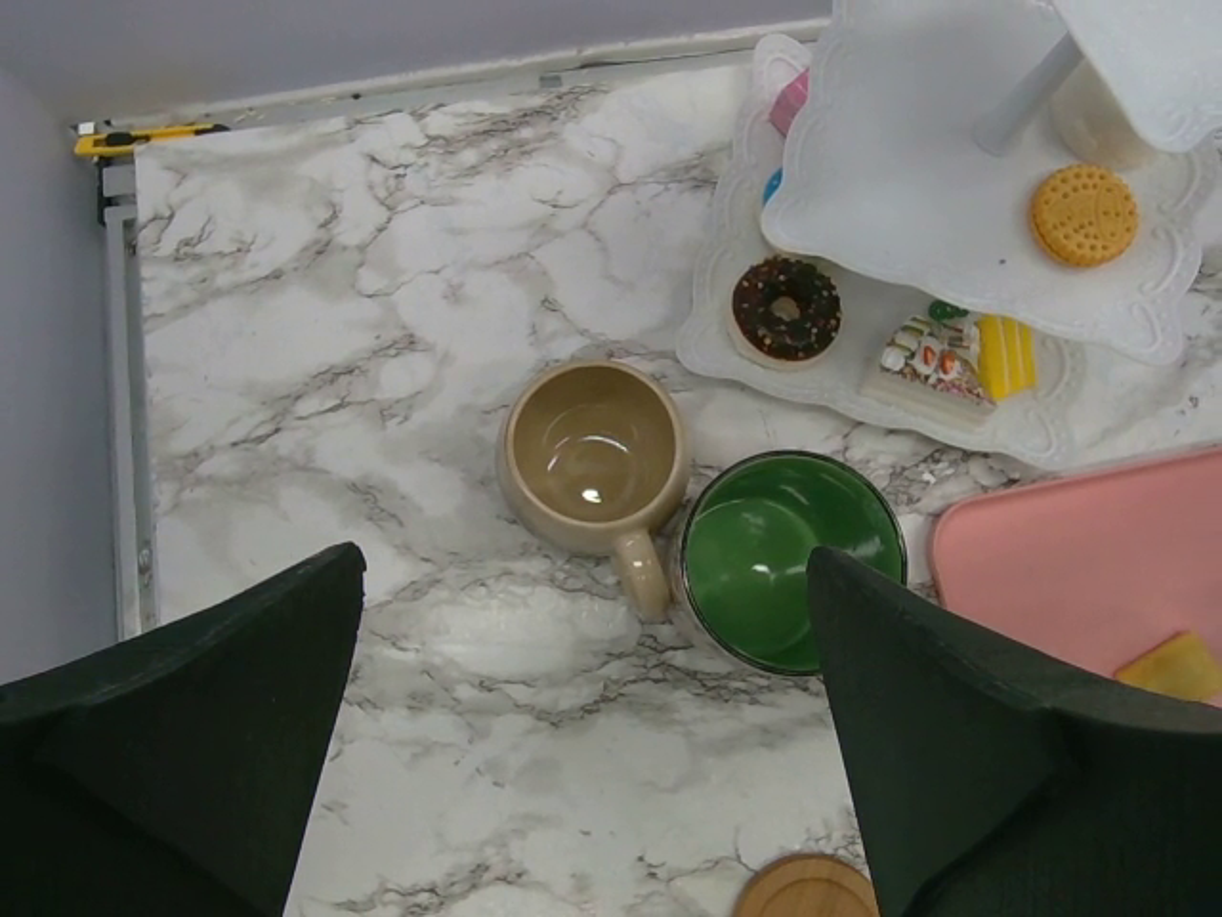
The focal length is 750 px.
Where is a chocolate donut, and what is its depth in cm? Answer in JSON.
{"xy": [787, 304], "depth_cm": 45.3}
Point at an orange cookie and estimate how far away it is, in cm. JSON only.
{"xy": [1083, 209], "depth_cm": 34.5}
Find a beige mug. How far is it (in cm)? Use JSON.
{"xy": [592, 447], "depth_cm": 43.4}
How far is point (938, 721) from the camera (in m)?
0.090
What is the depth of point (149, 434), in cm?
44.4
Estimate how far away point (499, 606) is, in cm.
43.1
